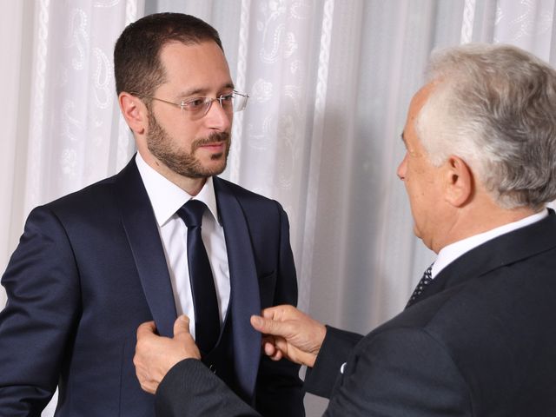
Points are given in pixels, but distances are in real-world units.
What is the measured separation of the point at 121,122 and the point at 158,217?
539 millimetres

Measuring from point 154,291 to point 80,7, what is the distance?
2.83 feet

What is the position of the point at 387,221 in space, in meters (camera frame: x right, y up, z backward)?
(0.32, -0.04, -2.22)

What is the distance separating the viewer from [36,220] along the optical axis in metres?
1.47

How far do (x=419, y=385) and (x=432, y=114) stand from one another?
43cm

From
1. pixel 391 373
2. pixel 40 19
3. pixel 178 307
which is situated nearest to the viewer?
pixel 391 373

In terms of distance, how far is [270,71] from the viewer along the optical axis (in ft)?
6.73

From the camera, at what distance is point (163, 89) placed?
1.57 metres

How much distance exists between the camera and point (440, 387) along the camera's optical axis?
1008 mm

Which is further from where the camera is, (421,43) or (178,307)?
(421,43)

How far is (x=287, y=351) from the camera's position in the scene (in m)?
1.64

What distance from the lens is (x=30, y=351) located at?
1.42 m

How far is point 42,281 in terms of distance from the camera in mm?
1427

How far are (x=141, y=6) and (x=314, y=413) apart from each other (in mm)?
1263

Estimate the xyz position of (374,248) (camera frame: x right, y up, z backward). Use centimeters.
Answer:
(29, -12, -224)

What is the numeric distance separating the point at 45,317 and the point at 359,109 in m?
1.15

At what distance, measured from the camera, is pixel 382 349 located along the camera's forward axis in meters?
1.05

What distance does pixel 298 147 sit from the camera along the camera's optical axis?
81.1 inches

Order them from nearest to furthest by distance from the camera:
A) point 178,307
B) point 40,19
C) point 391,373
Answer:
point 391,373, point 178,307, point 40,19

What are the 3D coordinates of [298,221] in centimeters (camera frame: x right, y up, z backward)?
(6, -4, -215)

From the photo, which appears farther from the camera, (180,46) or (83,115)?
(83,115)

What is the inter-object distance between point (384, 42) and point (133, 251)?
3.56 feet

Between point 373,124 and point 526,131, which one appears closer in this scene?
point 526,131
